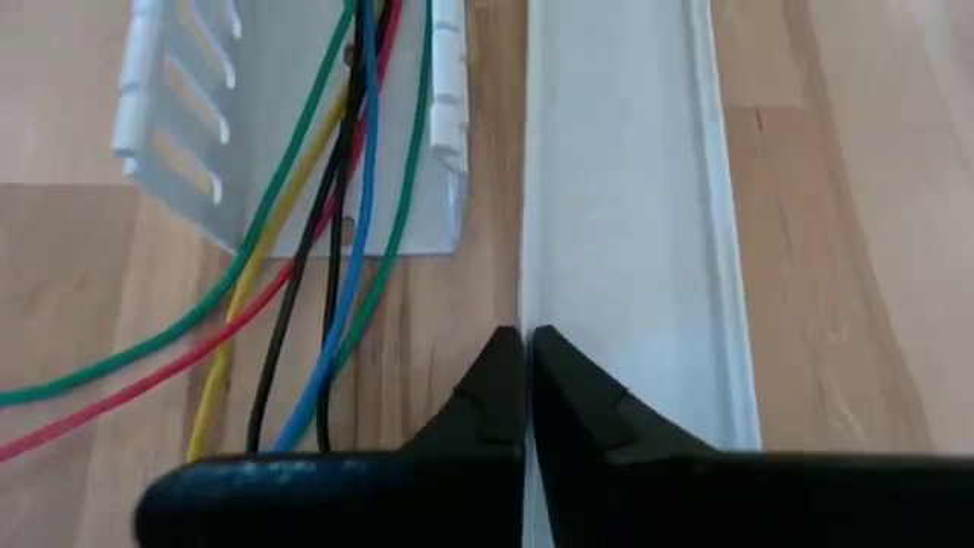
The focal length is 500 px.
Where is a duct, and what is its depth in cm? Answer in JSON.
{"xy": [525, 289], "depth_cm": 11.3}
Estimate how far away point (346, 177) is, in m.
0.12
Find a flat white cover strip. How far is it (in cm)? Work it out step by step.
Position in the image: (623, 229)
Endpoints: (522, 236), (734, 215)
Size in the image = √((734 - 522)² + (236 - 215)²) = 213 px
True size ≈ 5.0 cm
Depth = focal length · true size / size in the image = 500 · 5.0 / 213 = 11.7 cm
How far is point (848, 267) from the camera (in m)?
0.12
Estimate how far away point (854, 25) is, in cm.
14.0
